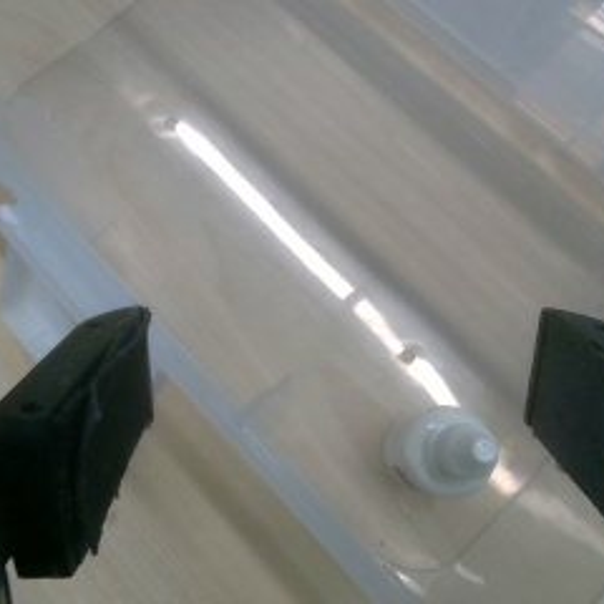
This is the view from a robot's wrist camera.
> Judging by the image, how wide do you think the small white knob is?
2.8 cm.
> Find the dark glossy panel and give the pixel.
I can't find the dark glossy panel in this picture.
